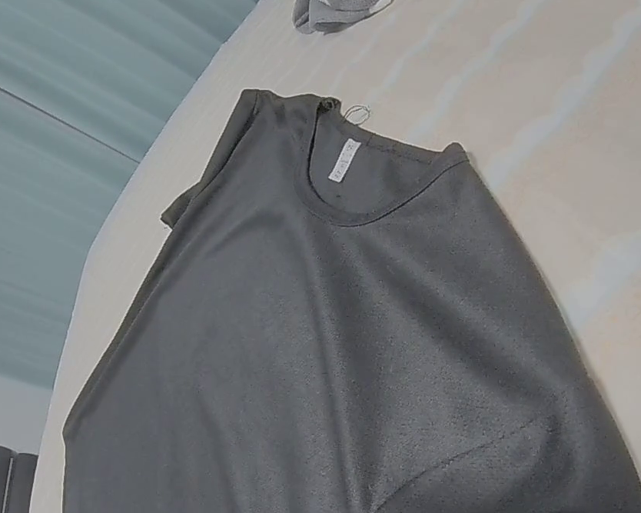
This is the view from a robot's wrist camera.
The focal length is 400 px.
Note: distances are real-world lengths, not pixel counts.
Distance between the point at (545, 226) and the point at (37, 32) please
Reply in plain English. Best guess: 174 cm.
I'd like the distance from the camera to the point at (475, 447). Reply in plain English. 12 cm, roughly.
In this photo, does the point at (352, 248) lie less than 12 cm from the point the shot was taken from? No.
